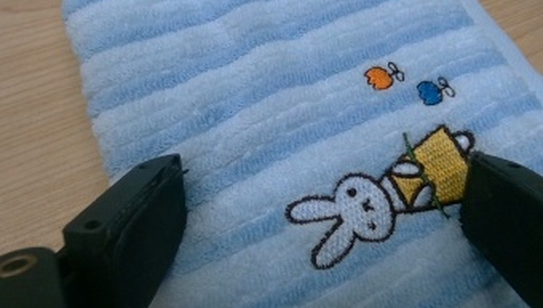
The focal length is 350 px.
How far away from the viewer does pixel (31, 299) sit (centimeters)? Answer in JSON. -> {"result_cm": 5.1}
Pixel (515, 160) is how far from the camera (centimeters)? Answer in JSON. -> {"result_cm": 9.8}
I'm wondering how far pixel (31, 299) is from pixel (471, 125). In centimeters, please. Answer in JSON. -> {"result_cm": 11.2}
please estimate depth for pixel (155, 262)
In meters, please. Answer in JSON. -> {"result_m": 0.072}
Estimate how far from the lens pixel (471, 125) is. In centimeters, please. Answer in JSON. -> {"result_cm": 10.2}
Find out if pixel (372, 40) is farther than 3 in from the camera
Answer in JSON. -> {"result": true}
